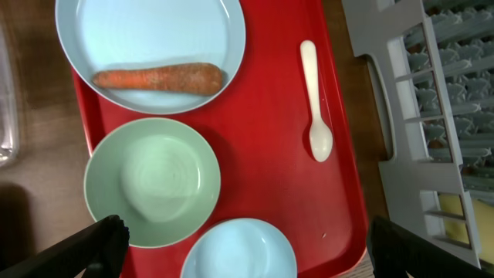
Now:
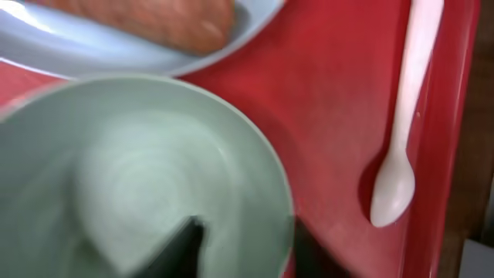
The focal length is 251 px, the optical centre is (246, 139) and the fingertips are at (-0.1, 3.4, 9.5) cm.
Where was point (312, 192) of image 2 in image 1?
[279, 150]
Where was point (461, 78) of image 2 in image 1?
[335, 79]
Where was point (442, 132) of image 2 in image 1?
[335, 105]
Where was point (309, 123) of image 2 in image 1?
[267, 117]
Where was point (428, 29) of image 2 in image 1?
[311, 59]
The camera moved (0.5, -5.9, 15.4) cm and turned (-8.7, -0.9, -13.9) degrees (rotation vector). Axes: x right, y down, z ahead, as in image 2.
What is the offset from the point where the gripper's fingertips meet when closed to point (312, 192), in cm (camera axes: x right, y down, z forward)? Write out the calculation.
Same point in image 1: (279, 150)
Lens distortion: small
Corrected for the turn = (279, 150) rotated by (8.7, 0.9, 13.9) degrees = (284, 120)
Disparity in y = 120 - 192 = -72 px
Pixels from centre = 120 - 139 = -19 px
Depth = (focal length * move down - pixels from centre * move ahead) / disparity = (251 * (-5.9) - (-19) * 15.4) / (-72) = (-1480.9 - (-292.6)) / (-72) = -1188.3 / (-72) = 16.5 cm
Right of the camera = (x - centre x) * depth / focal length = (312 - 246) * 16.5 / 251 = 4.3 cm
Down from the camera = (y - centre y) * depth / focal length = (192 - 139) * 16.5 / 251 = 3.5 cm
From the fingertips = (right, down, depth) - fingertips = (4.3, 3.5, 16.5) - (-0.1, 3.4, 9.5) = (4.4, 0.1, 7.0) cm
If I closed now, would that point be between the fingertips? no
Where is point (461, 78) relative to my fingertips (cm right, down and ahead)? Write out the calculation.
Same point in image 1: (335, 79)
Lens distortion: small
Corrected for the turn = (335, 79) rotated by (8.7, 0.9, 13.9) degrees = (361, 62)
Disparity in x = 361 - 461 = -100 px
Pixels from centre = 361 - 246 = 115 px
Depth = (focal length * move right - pixels from centre * move ahead) / disparity = (251 * 0.5 - 115 * 15.4) / (-100) = (125.5 - 1771) / (-100) = -1645.5 / (-100) = 16.5 cm
Right of the camera ~ 14.4 cm
Down from the camera ~ -4.1 cm
From the fingertips = (right, down, depth) - fingertips = (14.4, -4.1, 16.5) - (-0.1, 3.4, 9.5) = (14.5, -7.5, 7.0) cm
If I closed now, would that point be between the fingertips? no
